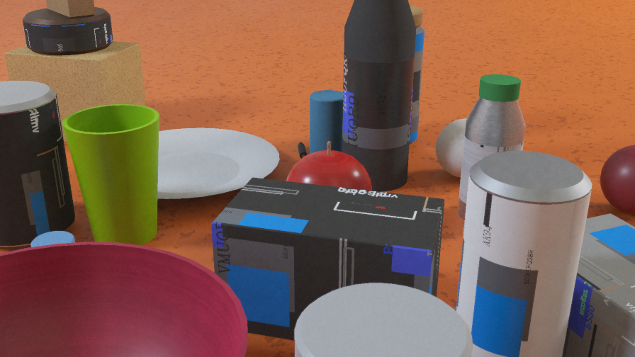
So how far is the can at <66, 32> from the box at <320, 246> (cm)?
approx. 42.1 cm
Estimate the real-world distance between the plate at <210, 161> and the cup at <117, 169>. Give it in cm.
approx. 18.2 cm
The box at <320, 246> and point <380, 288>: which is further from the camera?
the box at <320, 246>
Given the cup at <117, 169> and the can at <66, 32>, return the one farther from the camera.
the can
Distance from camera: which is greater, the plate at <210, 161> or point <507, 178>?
the plate at <210, 161>
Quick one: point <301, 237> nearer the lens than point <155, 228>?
yes
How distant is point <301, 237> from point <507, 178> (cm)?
approx. 12.7 cm
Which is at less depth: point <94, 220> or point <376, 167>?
point <94, 220>
